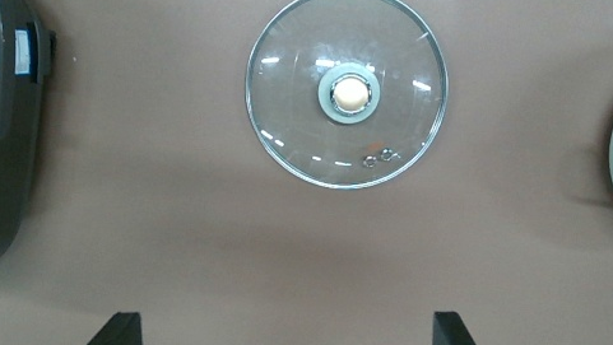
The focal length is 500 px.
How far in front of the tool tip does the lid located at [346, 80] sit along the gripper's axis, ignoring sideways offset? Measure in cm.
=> 39.7 cm.
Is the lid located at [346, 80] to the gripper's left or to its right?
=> Right.
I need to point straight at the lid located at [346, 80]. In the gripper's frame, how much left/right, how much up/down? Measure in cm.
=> Right by 3.9 cm, then up by 9.0 cm.
